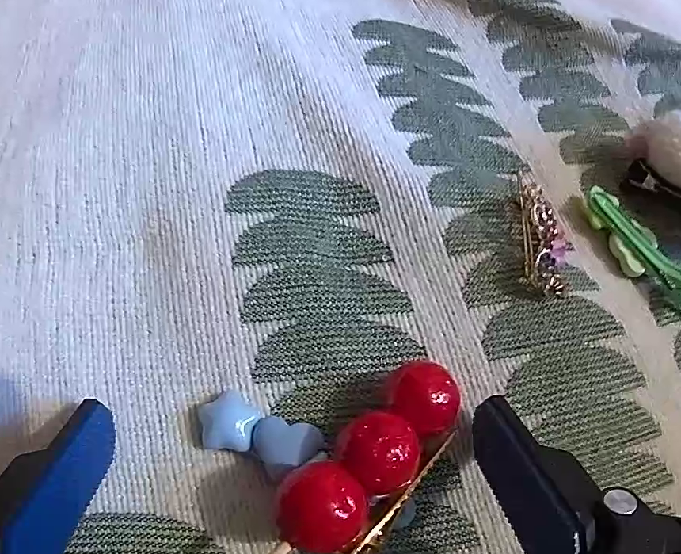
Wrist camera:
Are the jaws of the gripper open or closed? Open
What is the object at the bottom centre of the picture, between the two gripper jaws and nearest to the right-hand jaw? A hair clip with red beads
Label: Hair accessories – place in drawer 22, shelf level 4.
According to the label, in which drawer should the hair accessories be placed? The hair accessories should be placed in drawer 22.
Estimate how far the gold brooch at (x=540, y=245) lies from the leaf-patterned bedspread at (x=140, y=134) in the physical scene. roughly 13.0 centimetres
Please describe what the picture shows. The picture shows an open gripper above a pale fabric with a green leaf pattern, on which several decorative hair clips and ornaments are lying, including one with red beads and one with pale blue star and heart shapes.
